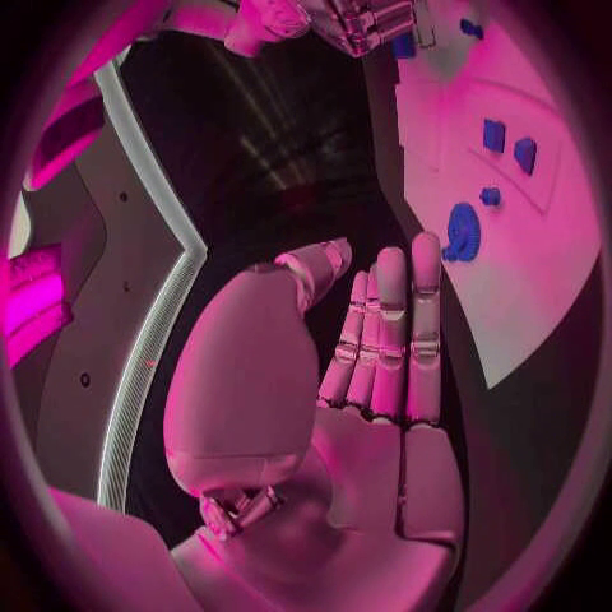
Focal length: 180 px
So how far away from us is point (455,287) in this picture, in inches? around 8.3 in
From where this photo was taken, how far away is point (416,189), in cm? around 29.3 cm
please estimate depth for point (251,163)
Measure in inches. around 43.8 in
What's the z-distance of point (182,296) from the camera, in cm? around 127.6 cm
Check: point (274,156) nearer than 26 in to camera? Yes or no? no
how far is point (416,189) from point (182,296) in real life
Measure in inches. around 64.5 in
